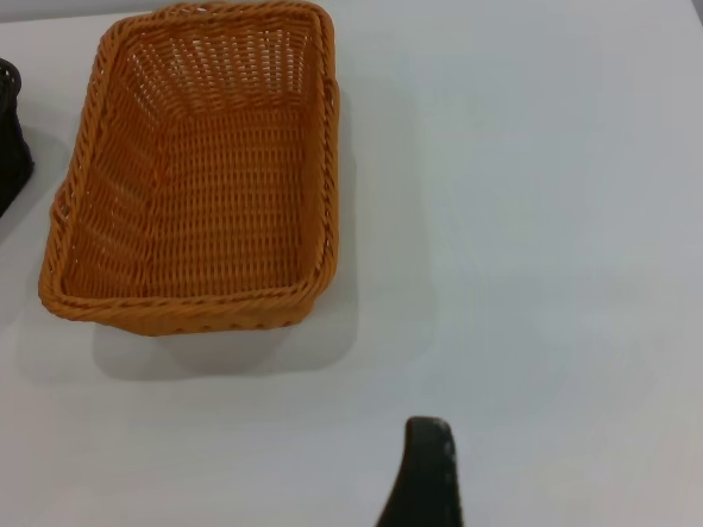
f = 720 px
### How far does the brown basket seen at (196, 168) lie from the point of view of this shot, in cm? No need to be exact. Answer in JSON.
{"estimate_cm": 63}

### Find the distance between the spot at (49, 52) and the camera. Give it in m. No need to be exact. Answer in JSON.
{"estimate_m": 0.75}

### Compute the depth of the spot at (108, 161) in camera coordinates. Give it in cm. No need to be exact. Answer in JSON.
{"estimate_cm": 57}

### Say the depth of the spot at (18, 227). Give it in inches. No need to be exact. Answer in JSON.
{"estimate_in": 25}

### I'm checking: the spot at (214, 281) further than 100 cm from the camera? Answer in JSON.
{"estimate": false}

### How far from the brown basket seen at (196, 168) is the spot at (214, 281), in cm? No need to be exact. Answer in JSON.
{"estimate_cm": 12}

